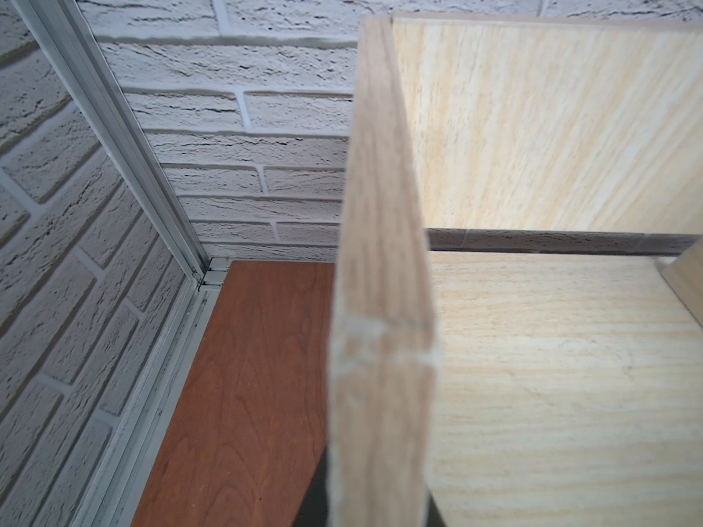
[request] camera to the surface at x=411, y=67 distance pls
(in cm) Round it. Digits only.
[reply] 11
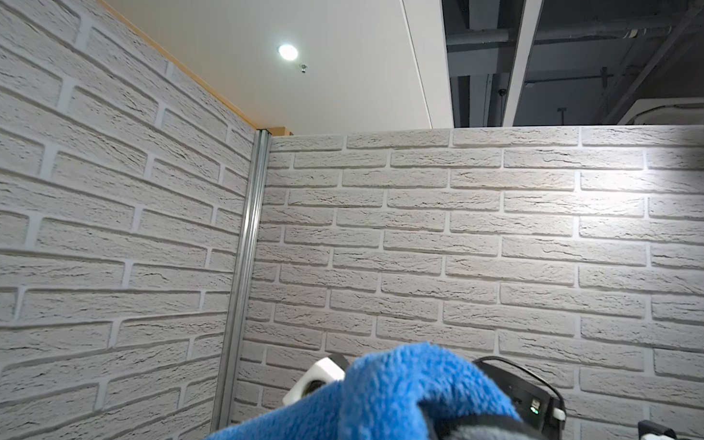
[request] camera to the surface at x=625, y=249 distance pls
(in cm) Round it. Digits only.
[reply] 59
